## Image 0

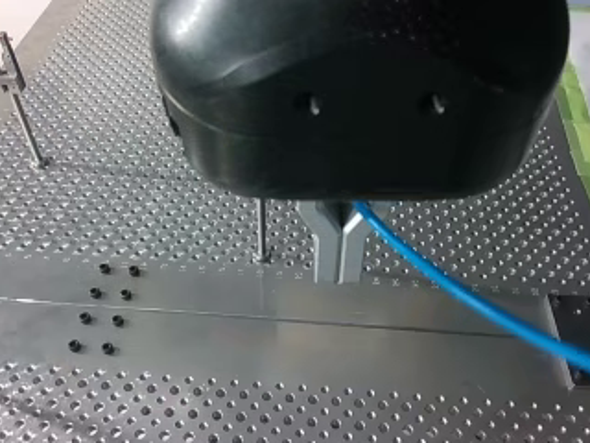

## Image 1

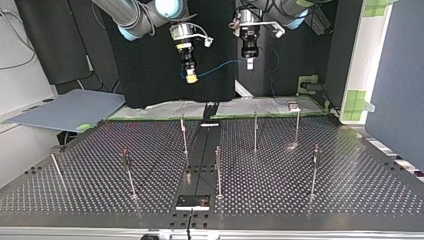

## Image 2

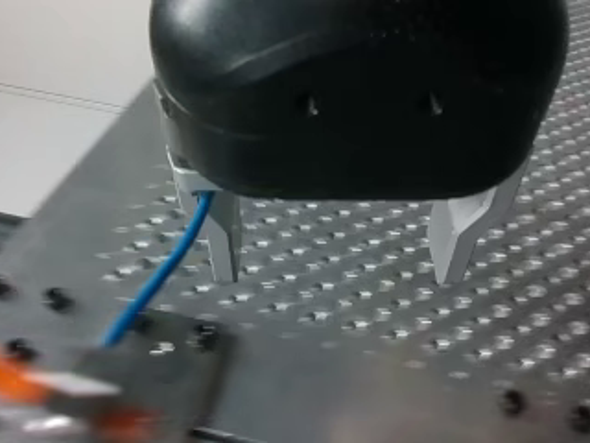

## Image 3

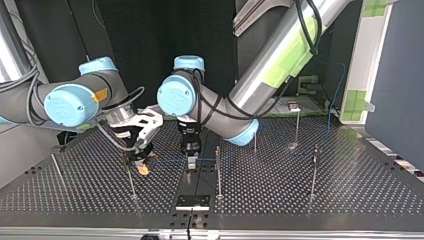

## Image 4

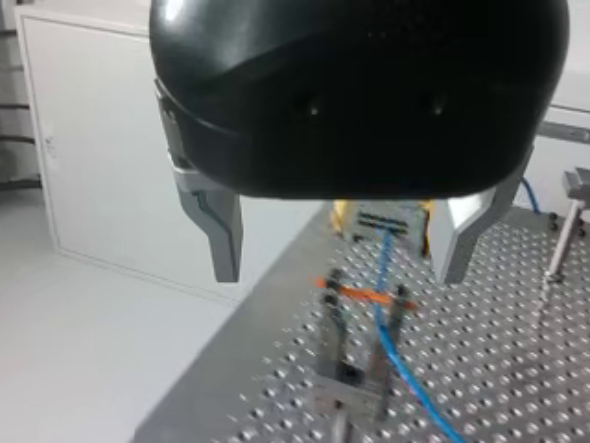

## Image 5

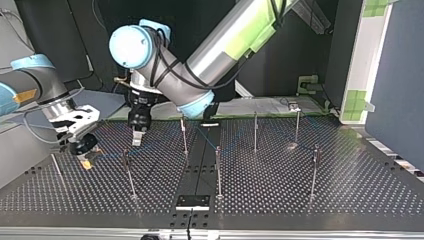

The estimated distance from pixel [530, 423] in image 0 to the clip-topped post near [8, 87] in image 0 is 23.7 in.
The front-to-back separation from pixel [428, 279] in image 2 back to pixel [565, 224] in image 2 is 1.9 in.
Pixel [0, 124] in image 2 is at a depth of 60.3 in.
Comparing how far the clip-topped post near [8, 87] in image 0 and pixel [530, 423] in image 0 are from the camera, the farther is the clip-topped post near [8, 87] in image 0.
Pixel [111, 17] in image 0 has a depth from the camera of 36.6 in.
